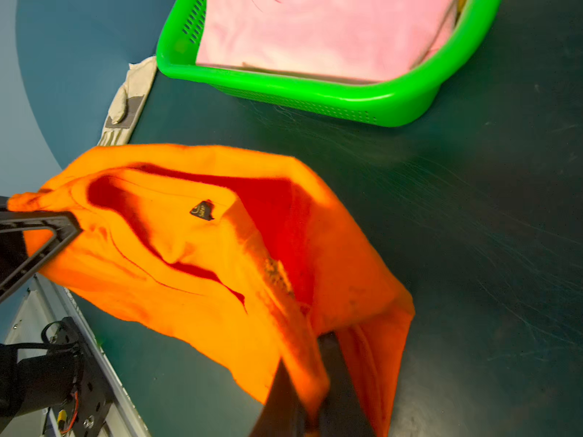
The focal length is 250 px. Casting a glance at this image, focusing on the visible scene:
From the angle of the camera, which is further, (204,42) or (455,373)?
(204,42)

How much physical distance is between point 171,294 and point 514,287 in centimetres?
23.6

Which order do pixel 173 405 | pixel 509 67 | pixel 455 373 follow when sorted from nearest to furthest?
pixel 455 373
pixel 509 67
pixel 173 405

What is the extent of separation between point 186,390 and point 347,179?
11.33 inches

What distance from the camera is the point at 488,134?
20.0 centimetres

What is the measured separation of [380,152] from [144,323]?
24.4 centimetres

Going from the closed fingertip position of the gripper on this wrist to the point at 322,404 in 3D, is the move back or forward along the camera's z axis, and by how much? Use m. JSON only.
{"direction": "back", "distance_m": 0.031}

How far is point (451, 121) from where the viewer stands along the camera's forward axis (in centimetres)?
21.8

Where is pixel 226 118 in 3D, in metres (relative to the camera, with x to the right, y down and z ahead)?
(-0.100, -0.144, 0.380)

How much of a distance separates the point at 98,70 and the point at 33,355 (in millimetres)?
523

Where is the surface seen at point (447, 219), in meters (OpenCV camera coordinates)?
(0.131, 0.000, 0.200)

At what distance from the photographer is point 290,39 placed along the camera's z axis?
0.25 metres

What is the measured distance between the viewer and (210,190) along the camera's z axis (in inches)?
5.43

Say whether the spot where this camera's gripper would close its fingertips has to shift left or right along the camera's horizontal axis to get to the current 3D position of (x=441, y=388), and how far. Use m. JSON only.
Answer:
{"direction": "right", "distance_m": 0.101}

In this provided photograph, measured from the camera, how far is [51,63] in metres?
0.49

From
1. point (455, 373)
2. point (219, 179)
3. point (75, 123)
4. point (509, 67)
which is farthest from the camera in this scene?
point (75, 123)

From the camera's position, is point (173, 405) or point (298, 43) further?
point (173, 405)

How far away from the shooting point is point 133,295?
17.5 cm

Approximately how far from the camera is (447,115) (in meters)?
0.22

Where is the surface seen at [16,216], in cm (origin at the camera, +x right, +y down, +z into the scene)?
(-19.2, -0.1, 17.7)

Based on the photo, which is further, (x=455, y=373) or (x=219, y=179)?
(x=455, y=373)

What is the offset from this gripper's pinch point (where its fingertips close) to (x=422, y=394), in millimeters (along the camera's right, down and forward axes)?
(89, 73, 86)

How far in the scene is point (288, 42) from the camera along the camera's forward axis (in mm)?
253

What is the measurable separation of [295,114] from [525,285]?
0.897ft

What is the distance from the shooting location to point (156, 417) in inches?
11.97

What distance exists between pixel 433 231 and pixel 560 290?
0.08m

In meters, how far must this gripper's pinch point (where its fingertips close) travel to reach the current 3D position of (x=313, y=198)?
0.06
